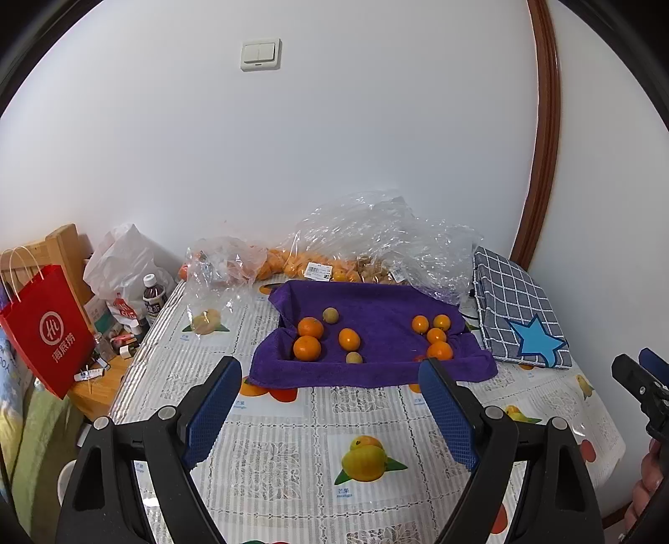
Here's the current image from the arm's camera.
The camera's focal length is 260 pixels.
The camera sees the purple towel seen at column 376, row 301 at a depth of 51.5 centimetres.
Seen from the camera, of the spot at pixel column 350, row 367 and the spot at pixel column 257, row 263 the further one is the spot at pixel column 257, row 263.
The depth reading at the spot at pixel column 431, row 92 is 45.3 centimetres.
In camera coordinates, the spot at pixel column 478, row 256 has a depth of 56.1 centimetres.
